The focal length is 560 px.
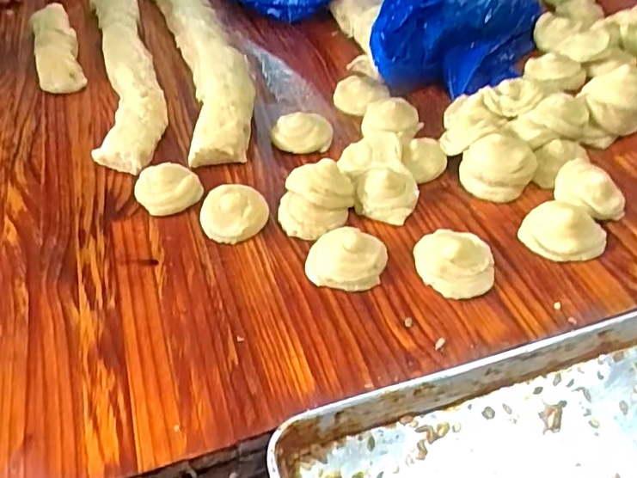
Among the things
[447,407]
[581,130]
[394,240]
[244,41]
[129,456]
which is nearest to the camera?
[129,456]

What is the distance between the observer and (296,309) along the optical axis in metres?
0.590

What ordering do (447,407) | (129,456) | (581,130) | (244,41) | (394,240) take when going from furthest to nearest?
(244,41)
(581,130)
(394,240)
(447,407)
(129,456)

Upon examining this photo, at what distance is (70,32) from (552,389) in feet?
3.020

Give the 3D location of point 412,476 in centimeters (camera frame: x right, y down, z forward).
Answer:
(8.4, 21.2, 50.3)

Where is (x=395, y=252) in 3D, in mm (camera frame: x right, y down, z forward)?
(87, 15, 644)

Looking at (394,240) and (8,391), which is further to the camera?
(394,240)

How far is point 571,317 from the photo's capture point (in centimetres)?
57.1

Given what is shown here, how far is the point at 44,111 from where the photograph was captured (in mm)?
892

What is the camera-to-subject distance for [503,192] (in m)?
0.696

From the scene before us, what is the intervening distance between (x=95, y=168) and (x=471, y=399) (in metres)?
0.565

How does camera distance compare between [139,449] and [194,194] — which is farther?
[194,194]

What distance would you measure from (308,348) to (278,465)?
0.377ft

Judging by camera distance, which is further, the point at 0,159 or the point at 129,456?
the point at 0,159

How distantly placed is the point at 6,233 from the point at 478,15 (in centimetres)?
76.5

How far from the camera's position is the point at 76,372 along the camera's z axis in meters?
0.552

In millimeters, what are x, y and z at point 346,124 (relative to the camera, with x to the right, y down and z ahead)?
(41, -171, 840)

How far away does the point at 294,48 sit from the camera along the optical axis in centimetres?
106.7

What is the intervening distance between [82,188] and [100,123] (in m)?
0.186

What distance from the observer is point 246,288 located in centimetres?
62.0

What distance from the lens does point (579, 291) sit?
59.4 centimetres

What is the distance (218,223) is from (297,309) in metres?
0.149

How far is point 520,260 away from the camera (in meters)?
0.623
